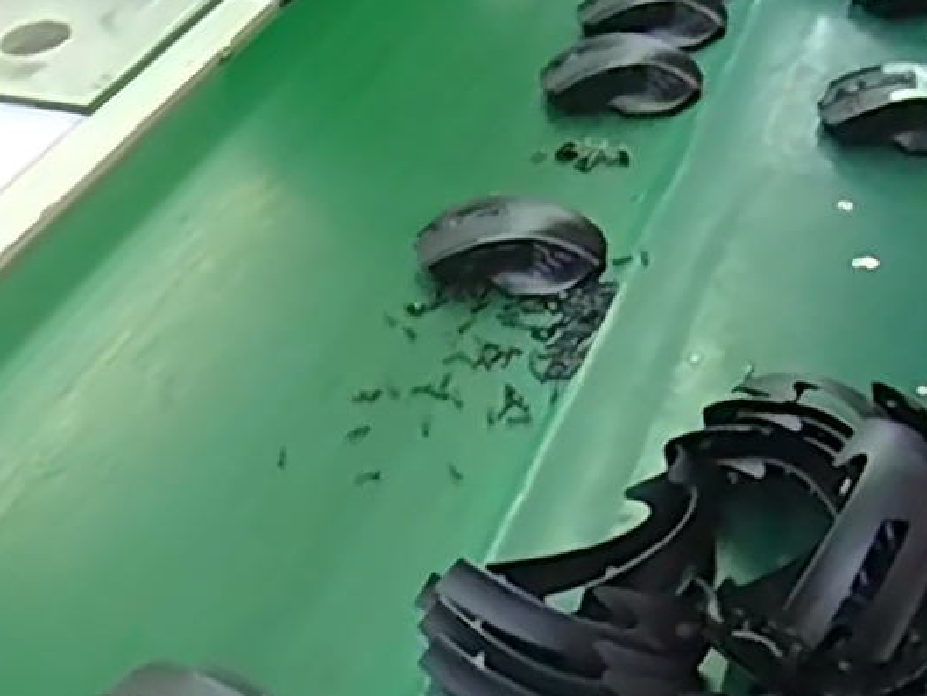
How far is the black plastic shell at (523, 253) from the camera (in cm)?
76.5
